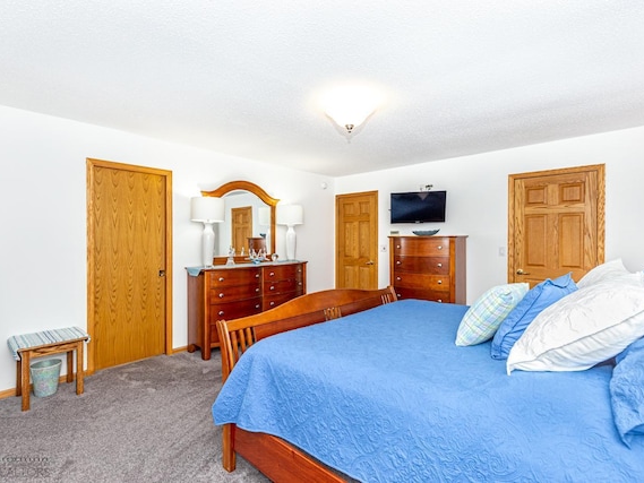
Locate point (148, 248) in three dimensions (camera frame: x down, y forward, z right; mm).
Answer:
(72, 3780, -1842)

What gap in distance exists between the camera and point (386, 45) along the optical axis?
200 centimetres

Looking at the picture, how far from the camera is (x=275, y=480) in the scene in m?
1.71

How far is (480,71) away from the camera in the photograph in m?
2.34

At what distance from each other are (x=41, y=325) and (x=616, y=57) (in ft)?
15.3

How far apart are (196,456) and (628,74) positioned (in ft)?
11.9

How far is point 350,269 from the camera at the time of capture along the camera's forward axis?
19.4 ft

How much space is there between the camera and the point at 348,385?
1460 millimetres

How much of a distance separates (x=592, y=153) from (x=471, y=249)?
63.2 inches

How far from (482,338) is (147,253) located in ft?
10.9

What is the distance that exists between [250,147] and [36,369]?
286 cm

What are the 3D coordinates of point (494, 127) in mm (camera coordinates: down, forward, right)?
(-1099, 3491, 1651)

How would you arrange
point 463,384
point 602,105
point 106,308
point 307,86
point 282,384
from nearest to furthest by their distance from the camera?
point 463,384
point 282,384
point 307,86
point 602,105
point 106,308

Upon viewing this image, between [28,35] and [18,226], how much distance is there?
1.75m

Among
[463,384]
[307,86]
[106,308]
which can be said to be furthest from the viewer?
[106,308]

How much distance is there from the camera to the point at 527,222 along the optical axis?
4.25 meters

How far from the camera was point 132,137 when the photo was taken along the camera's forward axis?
3.63 meters

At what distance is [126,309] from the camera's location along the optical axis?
3.62 metres

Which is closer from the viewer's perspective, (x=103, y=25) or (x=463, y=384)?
(x=463, y=384)

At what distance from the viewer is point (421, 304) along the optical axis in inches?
116

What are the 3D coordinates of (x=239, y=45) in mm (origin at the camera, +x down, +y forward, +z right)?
(-1077, 1968, -456)

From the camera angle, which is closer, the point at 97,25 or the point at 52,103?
the point at 97,25
